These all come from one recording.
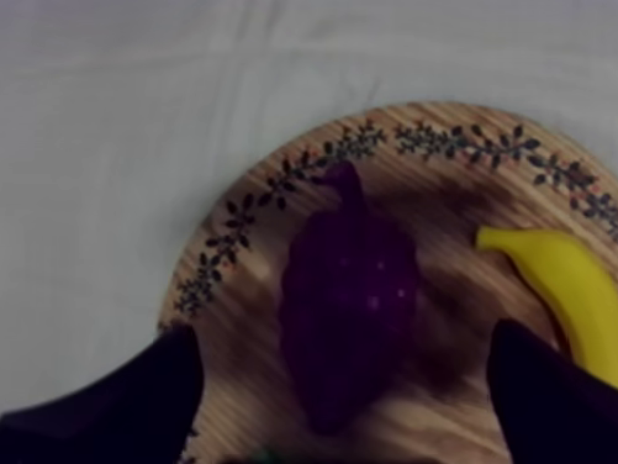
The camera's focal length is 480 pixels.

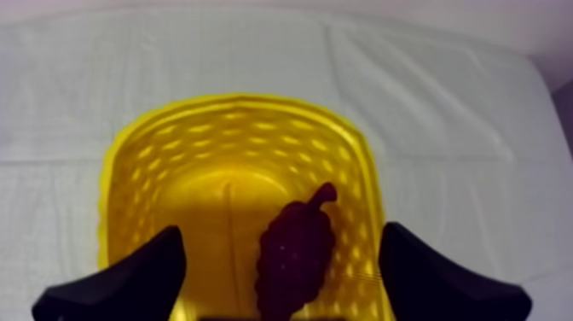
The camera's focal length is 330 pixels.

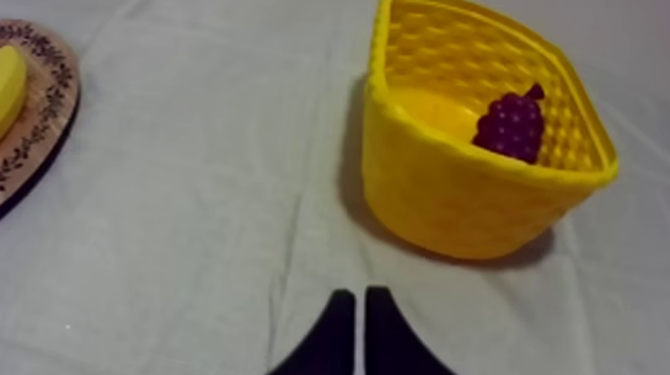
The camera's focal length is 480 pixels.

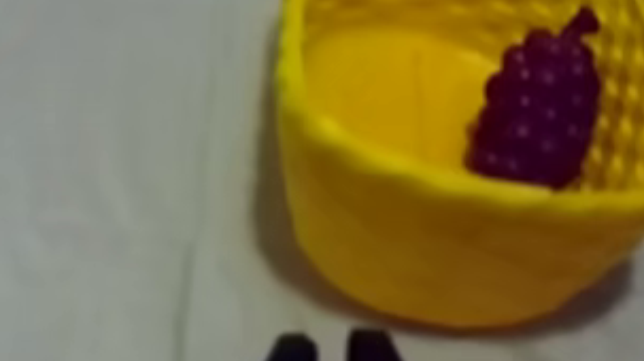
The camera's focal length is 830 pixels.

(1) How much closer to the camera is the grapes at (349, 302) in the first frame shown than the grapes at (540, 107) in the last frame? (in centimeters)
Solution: 18.1
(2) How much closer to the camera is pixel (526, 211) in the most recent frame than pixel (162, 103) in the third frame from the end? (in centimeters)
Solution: 5.2
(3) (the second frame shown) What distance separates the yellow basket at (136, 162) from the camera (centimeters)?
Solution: 22.0
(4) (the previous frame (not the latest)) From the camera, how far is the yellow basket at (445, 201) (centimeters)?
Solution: 29.5
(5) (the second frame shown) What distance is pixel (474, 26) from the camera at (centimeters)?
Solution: 48.4
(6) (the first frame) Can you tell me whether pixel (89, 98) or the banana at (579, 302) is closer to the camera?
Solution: banana at (579, 302)
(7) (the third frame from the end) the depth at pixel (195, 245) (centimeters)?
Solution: 28.7
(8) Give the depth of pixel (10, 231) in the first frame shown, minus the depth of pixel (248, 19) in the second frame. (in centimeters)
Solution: -7.0
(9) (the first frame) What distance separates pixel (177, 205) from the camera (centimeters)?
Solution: 29.5
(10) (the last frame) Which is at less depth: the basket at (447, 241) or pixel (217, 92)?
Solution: basket at (447, 241)
